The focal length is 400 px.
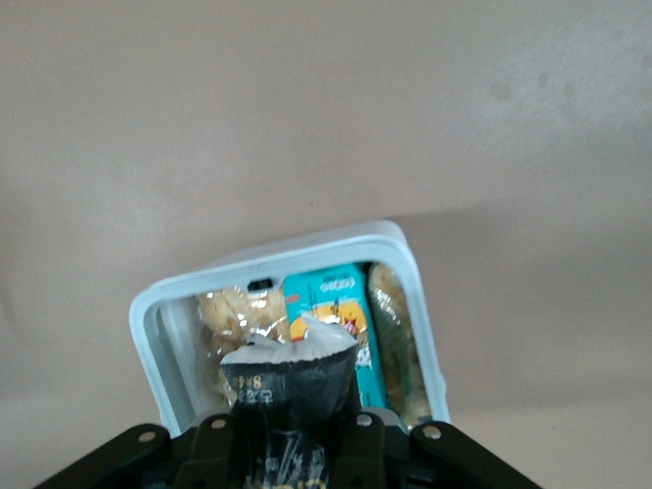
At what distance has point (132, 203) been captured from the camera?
1.039ft

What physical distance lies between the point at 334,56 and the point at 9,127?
0.900 ft

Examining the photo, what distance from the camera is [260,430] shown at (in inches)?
4.55

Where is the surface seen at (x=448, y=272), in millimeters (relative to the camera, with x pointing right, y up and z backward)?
(87, -19, -287)

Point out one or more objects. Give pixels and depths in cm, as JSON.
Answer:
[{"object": "dark snack packet", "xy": [287, 385], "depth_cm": 11.3}]

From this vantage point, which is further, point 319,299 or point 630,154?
point 630,154

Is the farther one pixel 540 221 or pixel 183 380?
pixel 540 221

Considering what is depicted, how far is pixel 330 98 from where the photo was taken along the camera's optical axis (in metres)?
0.276

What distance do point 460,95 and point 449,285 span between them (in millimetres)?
133

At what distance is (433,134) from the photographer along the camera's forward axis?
27.0cm

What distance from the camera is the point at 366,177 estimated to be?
283 millimetres

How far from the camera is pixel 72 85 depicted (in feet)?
1.005

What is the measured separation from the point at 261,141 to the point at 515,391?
26.8 cm

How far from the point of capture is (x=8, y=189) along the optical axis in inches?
13.15

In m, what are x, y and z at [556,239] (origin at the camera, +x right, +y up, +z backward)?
(0.158, 0.004, -0.271)

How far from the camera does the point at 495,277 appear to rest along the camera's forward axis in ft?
0.926

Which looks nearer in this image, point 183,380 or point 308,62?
point 183,380

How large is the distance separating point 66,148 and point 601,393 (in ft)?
1.492
